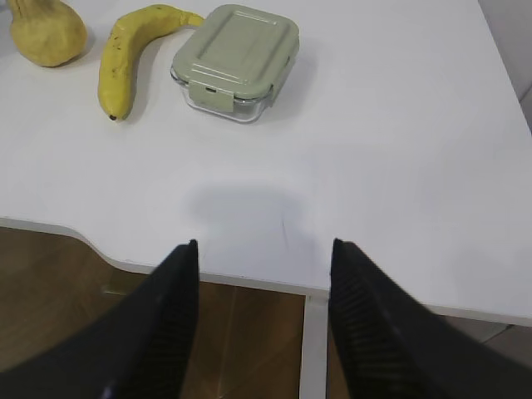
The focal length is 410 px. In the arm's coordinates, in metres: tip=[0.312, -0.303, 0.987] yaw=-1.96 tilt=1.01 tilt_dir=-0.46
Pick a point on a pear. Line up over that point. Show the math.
Pear: pixel (46, 32)
Going straight down, the gripper lands at: (231, 376)
Gap right in the picture ≈ -0.199 m
Gap up in the picture ≈ 0.323 m
Picture right, in the arm's axes = (cos(yaw), sin(yaw)) = (cos(-1.96), sin(-1.96)) = (-0.379, -0.925)
Picture up, in the arm's axes = (-sin(yaw), cos(yaw)) = (0.925, -0.379)
Move = gap right × picture right + gap up × picture up = -0.199 × (-0.379, -0.925) + 0.323 × (0.925, -0.379) = (0.374, 0.062) m
Goal = tip + move = (0.312, -0.303) + (0.374, 0.062) = (0.686, -0.241) m
Distance to move = √(0.374² + 0.062²) = 0.379 m
Lined up before moving (within 0.02 m)? 0.379 ≥ 0.02, so no
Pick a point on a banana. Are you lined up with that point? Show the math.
Banana: pixel (129, 58)
Going straight down, the gripper lands at: (231, 376)
Gap right in the picture ≈ -0.117 m
Gap up in the picture ≈ 0.308 m
Picture right, in the arm's axes = (cos(yaw), sin(yaw)) = (cos(-1.96), sin(-1.96)) = (-0.379, -0.925)
Picture up, in the arm's axes = (-sin(yaw), cos(yaw)) = (0.925, -0.379)
Move = gap right × picture right + gap up × picture up = -0.117 × (-0.379, -0.925) + 0.308 × (0.925, -0.379) = (0.329, -0.009) m
Goal = tip + move = (0.312, -0.303) + (0.329, -0.009) = (0.641, -0.312) m
Distance to move = √(0.329² + (-0.009)²) = 0.329 m
Lined up (within 0.02 m)? 0.329 ≥ 0.02, so no
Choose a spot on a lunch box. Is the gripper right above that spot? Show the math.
Lunch box: pixel (237, 61)
Going straight down, the gripper lands at: (231, 376)
Gap right in the picture ≈ -0.004 m
Gap up in the picture ≈ 0.275 m
Picture right, in the arm's axes = (cos(yaw), sin(yaw)) = (cos(-1.96), sin(-1.96)) = (-0.379, -0.925)
Picture up, in the arm's axes = (-sin(yaw), cos(yaw)) = (0.925, -0.379)
Move = gap right × picture right + gap up × picture up = -0.004 × (-0.379, -0.925) + 0.275 × (0.925, -0.379) = (0.256, -0.101) m
Goal = tip + move = (0.312, -0.303) + (0.256, -0.101) = (0.568, -0.404) m
Distance to move = √(0.256² + (-0.101)²) = 0.275 m
Lined up (within 0.02 m)? 0.275 ≥ 0.02, so no
